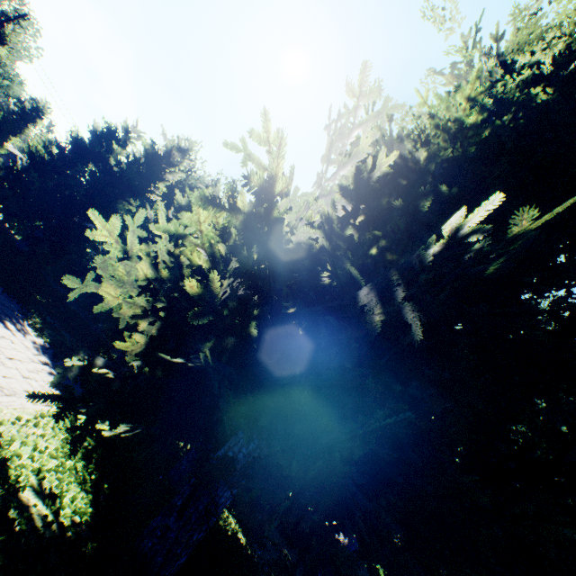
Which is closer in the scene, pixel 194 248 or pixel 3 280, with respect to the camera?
pixel 194 248

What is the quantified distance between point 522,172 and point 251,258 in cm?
889

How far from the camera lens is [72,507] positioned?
4.95 meters

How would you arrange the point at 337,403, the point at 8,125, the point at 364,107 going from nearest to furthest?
the point at 337,403 < the point at 364,107 < the point at 8,125

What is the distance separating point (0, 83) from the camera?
7925 centimetres

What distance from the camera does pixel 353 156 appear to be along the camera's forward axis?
18.5ft

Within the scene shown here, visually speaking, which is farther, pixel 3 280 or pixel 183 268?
pixel 3 280

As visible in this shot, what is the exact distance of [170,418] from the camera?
482cm

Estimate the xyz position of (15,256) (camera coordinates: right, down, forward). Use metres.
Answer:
(-14.98, -1.71, 15.84)

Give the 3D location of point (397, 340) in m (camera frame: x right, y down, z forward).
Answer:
(1.53, 0.74, 4.04)

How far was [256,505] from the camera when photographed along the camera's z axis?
4.91 meters

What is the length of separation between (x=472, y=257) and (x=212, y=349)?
149 inches

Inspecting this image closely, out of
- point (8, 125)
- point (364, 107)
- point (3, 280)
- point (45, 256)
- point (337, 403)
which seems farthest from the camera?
point (8, 125)

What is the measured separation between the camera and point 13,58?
6988cm

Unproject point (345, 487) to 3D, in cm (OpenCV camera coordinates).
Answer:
(70, 243, 352)

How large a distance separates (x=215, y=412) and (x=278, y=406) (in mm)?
1381

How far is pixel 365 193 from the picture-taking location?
555cm

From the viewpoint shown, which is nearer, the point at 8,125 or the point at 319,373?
the point at 319,373

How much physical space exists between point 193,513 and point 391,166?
29.7ft

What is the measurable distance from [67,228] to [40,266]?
3.58 metres

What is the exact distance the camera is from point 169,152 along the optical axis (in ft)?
72.7

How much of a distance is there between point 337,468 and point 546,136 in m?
10.4

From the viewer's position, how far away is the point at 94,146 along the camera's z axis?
68.3ft
